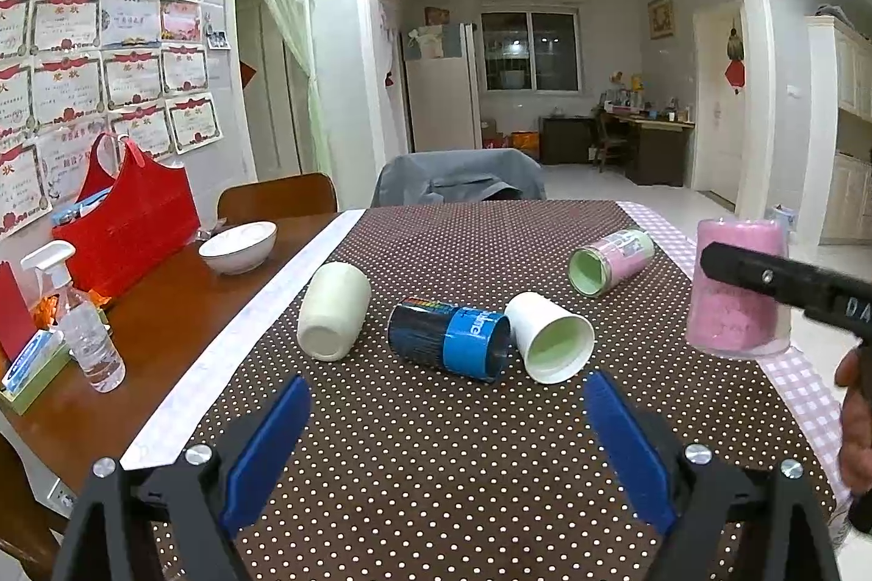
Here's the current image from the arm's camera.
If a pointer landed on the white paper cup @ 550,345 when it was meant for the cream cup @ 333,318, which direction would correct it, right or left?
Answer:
left
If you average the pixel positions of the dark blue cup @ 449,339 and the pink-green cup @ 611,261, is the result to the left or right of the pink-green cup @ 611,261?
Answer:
left
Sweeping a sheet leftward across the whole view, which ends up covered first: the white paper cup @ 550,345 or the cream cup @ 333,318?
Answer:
the white paper cup
